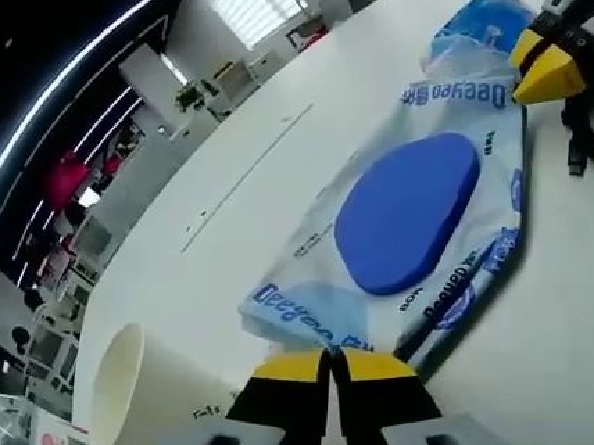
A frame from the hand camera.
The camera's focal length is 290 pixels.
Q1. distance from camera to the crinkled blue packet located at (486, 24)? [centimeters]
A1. 17.3 centimeters

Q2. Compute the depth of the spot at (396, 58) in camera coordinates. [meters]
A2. 0.354 meters

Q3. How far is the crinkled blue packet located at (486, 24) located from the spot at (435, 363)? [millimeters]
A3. 267 millimeters

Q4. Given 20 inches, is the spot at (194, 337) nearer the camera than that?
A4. yes

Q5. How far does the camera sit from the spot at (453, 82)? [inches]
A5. 6.9 inches

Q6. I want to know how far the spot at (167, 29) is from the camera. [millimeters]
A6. 4919 millimeters

